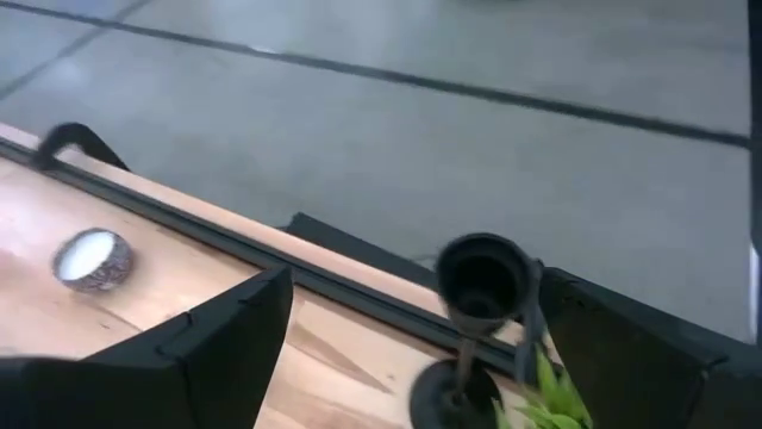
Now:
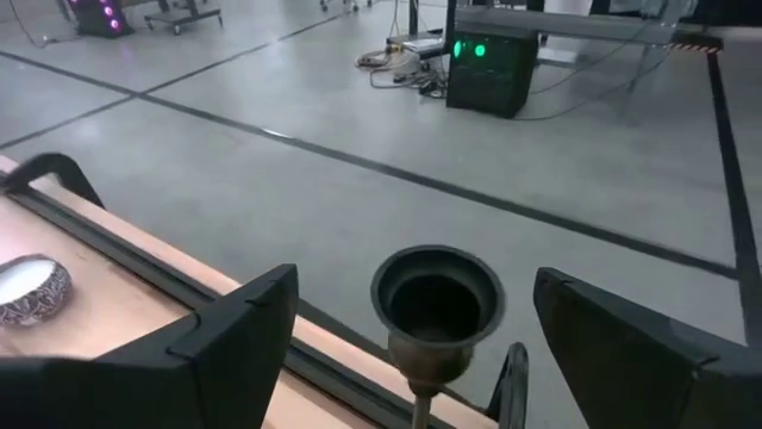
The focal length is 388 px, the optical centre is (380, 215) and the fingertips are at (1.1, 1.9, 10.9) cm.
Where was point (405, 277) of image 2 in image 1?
[455, 261]
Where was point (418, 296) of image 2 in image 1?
[465, 271]
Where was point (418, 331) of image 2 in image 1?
[464, 295]
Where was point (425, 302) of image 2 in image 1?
[471, 275]
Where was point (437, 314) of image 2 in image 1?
[481, 282]
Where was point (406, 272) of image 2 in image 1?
[457, 256]
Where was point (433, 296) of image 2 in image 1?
[477, 270]
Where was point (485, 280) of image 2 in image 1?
[517, 259]
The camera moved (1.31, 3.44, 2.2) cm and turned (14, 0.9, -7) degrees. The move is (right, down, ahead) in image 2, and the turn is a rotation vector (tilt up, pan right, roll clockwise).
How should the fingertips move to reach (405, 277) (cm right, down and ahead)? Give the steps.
In image 1: (455, 261)
Lens distortion: small
Corrected for the turn = (455, 261) rotated by (-14, -0.9, 7) degrees = (441, 371)
Shift in y = 371 - 277 = 94 px
Pixels from centre = 371 - 215 = 156 px
Depth = (focal length * move down - pixels from centre * move ahead) / shift = (388 * 3.44 - 156 * 2.2) / 94 = (1334.72 - 343.2) / 94 = 991.52 / 94 = 10.5 cm
Right of the camera = (x - centre x) * depth / focal length = (405 - 380) * 10.5 / 388 = 0.7 cm
Down from the camera = (y - centre y) * depth / focal length = (277 - 215) * 10.5 / 388 = 1.7 cm
Offset = (right, down, depth) - fingertips = (0.7, 1.7, 10.5) - (1.1, 1.9, 10.9) = (-0.4, -0.2, -0.4) cm
Would the fingertips close on that exact spot? yes
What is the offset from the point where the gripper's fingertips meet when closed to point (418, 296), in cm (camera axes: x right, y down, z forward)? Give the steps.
In image 1: (465, 271)
Lens distortion: small
Corrected for the turn = (465, 271) rotated by (-14, -0.9, 7) degrees = (450, 383)
Shift in y = 383 - 296 = 87 px
Pixels from centre = 383 - 215 = 168 px
Depth = (focal length * move down - pixels from centre * move ahead) / shift = (388 * 3.44 - 168 * 2.2) / 87 = (1334.72 - 369.6) / 87 = 965.12 / 87 = 11.1 cm
Right of the camera = (x - centre x) * depth / focal length = (418 - 380) * 11.1 / 388 = 1.1 cm
Down from the camera = (y - centre y) * depth / focal length = (296 - 215) * 11.1 / 388 = 2.3 cm
Offset = (right, down, depth) - fingertips = (1.1, 2.3, 11.1) - (1.1, 1.9, 10.9) = (0.0, 0.4, 0.2) cm
Would the fingertips close on that exact spot? yes
